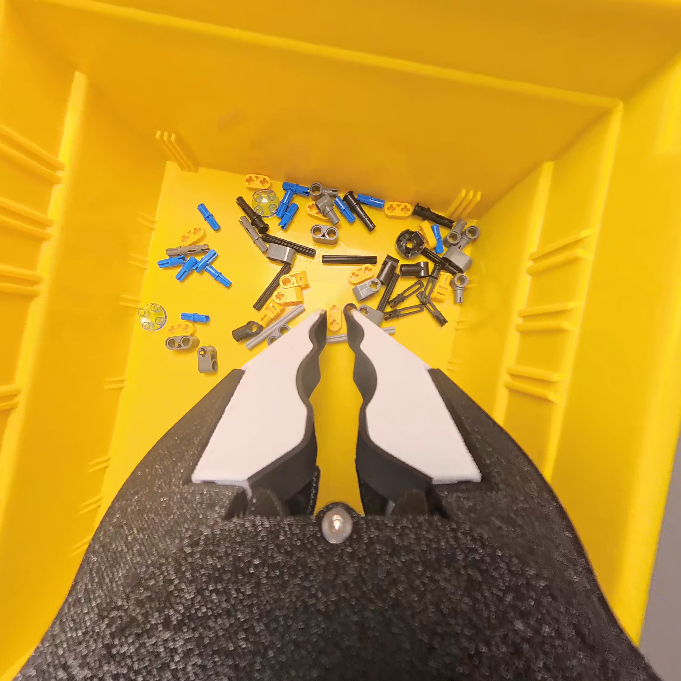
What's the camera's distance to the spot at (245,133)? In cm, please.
about 13.2 cm

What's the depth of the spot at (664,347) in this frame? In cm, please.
about 6.5 cm

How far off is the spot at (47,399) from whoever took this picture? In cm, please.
about 12.7 cm

